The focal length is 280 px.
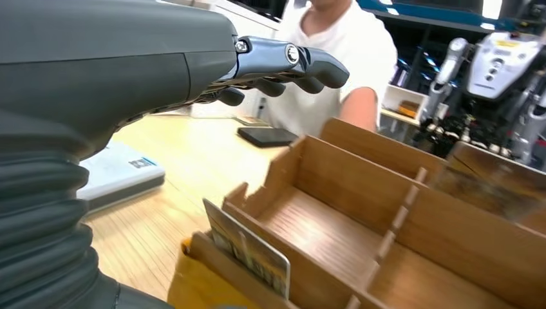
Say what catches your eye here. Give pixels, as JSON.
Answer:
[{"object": "card", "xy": [246, 247]}]

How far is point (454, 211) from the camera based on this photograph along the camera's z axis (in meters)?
0.192

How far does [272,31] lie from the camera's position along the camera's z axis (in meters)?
0.667

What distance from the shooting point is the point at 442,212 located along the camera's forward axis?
198 mm
